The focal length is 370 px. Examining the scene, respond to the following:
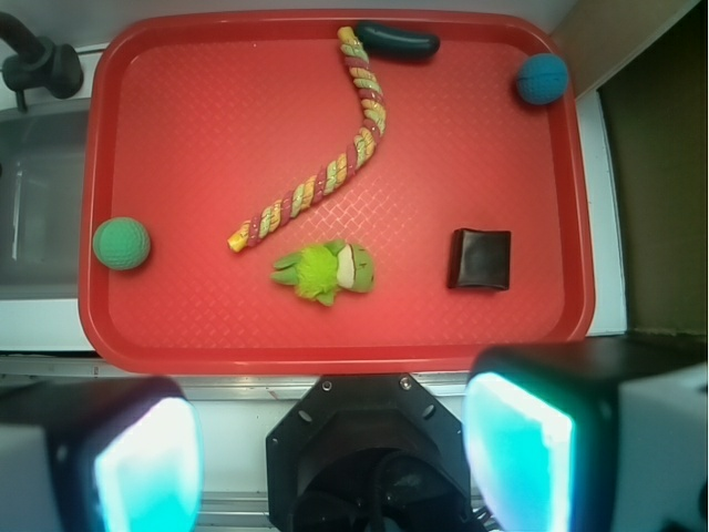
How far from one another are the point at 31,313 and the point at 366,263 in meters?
0.293

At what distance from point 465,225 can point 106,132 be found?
32.4 centimetres

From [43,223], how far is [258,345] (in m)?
0.225

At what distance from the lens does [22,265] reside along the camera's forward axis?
12.07 inches

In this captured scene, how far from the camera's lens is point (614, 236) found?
315 mm

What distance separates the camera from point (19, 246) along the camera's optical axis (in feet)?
1.011

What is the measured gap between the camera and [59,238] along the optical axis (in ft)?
1.016

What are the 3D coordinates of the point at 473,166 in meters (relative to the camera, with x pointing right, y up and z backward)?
(0.120, 0.092, -0.318)

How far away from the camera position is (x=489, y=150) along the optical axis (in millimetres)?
320

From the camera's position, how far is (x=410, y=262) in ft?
1.014

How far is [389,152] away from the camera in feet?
1.043

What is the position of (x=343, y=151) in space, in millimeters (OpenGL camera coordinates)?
(6, 104, -318)

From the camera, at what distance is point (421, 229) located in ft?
1.024

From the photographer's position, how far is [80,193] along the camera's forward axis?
313mm

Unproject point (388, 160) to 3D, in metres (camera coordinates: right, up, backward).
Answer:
(0.045, 0.097, -0.317)

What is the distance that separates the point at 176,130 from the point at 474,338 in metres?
0.315

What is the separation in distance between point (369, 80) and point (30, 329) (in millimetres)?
366

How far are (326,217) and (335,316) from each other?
8.3 centimetres
